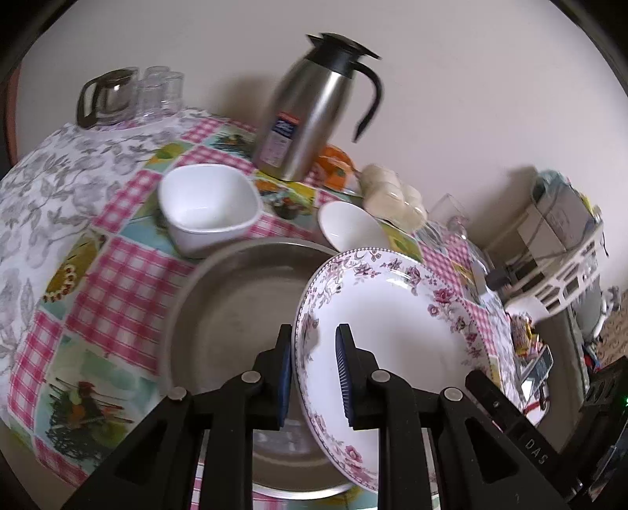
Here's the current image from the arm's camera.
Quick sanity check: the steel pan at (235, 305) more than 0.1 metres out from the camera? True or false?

true

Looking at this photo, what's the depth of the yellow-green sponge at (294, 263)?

I can't tell, because I don't see any yellow-green sponge.

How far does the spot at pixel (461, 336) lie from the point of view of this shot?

The z-distance from the camera to the spot at pixel (461, 336) is 0.183 metres.

